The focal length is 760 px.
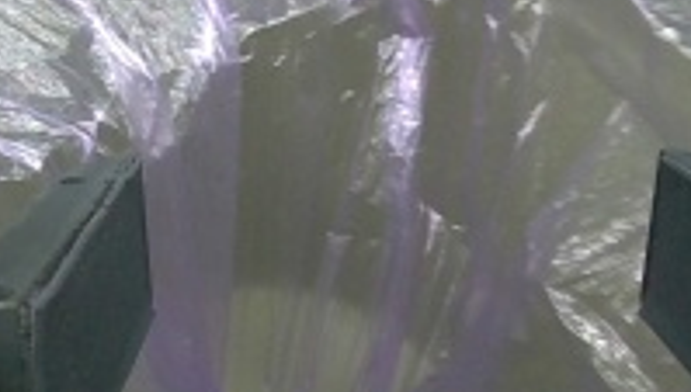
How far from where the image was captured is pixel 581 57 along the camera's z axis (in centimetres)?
14.7

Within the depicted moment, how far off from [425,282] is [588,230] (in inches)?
2.11

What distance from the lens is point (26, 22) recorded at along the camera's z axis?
0.130 meters

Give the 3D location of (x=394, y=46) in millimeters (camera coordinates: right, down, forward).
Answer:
(11, -34, 170)

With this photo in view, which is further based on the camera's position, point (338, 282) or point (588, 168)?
point (338, 282)

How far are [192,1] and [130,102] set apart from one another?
0.027 m

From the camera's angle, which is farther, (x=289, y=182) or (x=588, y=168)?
(x=289, y=182)

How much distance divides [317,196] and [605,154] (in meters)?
0.068

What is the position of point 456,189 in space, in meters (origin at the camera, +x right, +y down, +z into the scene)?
(0.026, -0.002, 0.177)

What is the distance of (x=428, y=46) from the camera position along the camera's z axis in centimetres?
16.9

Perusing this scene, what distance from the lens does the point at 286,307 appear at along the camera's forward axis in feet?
0.625

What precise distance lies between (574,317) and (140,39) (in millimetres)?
94

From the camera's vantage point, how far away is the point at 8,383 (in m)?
0.065

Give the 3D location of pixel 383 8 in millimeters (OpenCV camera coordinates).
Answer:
(8, -42, 167)

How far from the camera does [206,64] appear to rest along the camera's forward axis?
0.145m

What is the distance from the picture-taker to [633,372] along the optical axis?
0.396 feet

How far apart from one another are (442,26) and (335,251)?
60 mm

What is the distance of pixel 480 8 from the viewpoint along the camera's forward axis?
0.161m

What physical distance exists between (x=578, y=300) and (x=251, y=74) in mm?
80

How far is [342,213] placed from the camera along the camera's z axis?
7.18 inches
